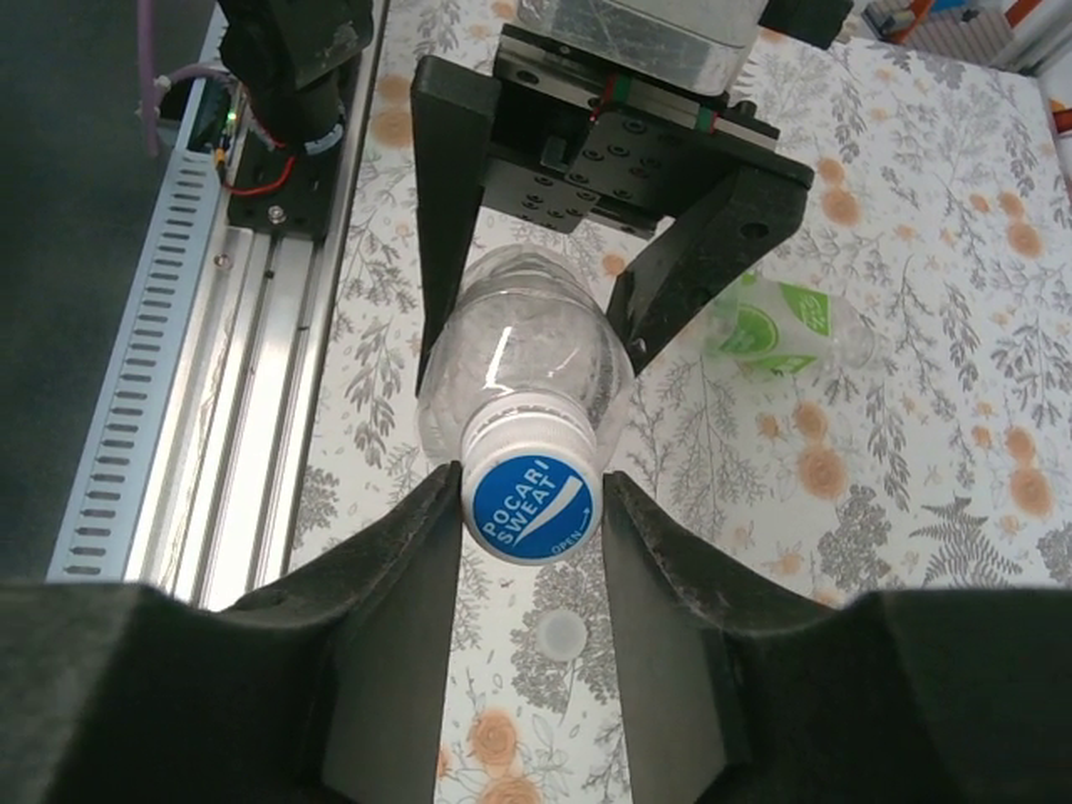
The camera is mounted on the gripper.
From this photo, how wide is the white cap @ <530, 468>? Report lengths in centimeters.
2.8 cm

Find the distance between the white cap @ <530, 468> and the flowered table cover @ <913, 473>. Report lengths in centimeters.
49.8 cm

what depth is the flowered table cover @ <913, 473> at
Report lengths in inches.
20.7 in

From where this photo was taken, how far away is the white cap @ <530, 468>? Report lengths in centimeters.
13.3 cm

